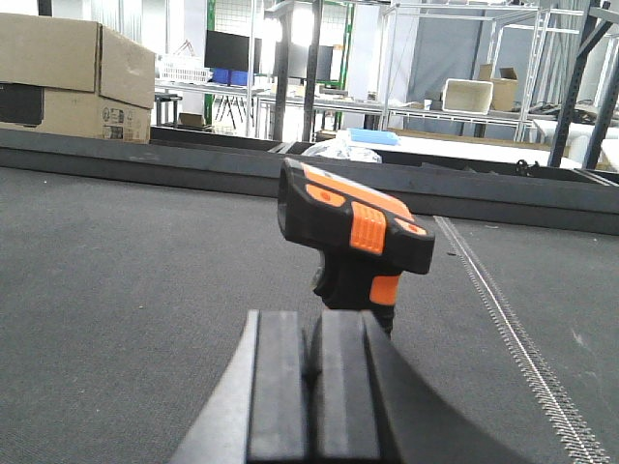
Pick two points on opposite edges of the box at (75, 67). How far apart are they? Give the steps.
Actual span ≈ 21.4 cm
Endpoints: (68, 135), (80, 20)
Apparent span = sqrt((80 - 68)^2 + (135 - 20)^2) = 116 px
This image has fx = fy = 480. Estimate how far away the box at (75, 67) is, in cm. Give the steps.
Depth = focal length * actual span / apparent span = 480 * 21.4 / 116 = 88.6 cm
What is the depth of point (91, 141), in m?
0.912
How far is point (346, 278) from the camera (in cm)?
29.6
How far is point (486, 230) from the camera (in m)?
0.835
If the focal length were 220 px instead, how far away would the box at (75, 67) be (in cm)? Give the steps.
Depth = focal length * actual span / apparent span = 220 * 21.4 / 116 = 40.6 cm
